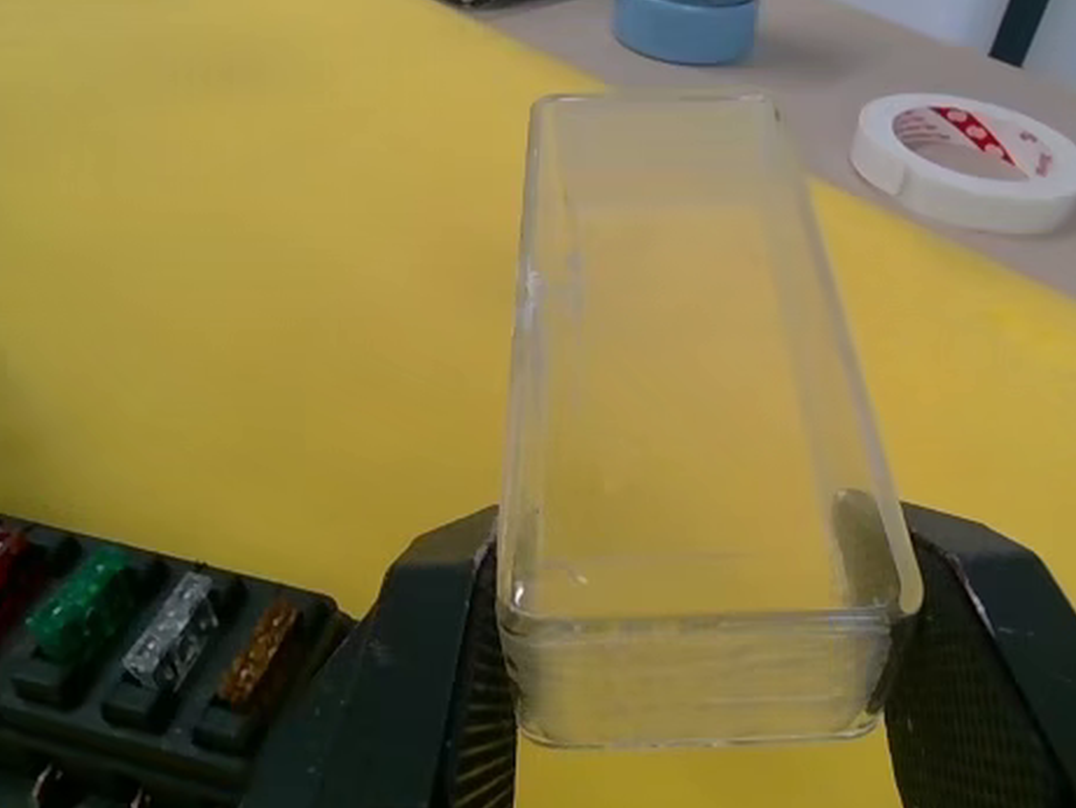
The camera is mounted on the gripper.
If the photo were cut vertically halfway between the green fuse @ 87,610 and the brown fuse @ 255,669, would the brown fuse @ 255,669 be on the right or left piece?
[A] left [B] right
[B] right
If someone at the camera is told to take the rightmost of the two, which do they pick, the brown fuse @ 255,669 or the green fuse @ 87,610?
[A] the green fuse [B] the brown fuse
[B] the brown fuse
